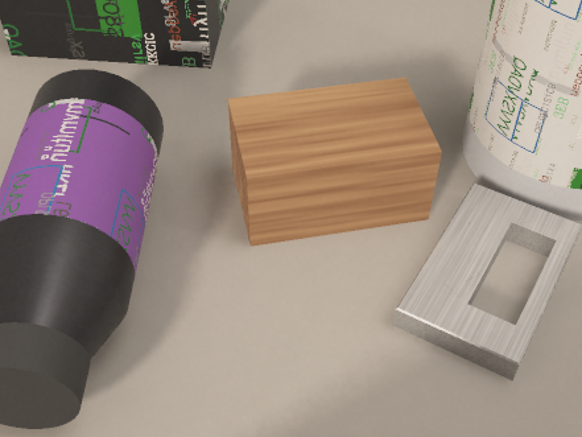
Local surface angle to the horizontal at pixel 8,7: 90°
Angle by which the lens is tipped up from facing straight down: 43°
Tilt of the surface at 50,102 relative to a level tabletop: 24°
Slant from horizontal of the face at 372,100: 0°
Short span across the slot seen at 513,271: 1.5 cm
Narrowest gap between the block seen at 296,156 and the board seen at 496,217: 0.9 cm
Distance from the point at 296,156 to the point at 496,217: 7.0 cm
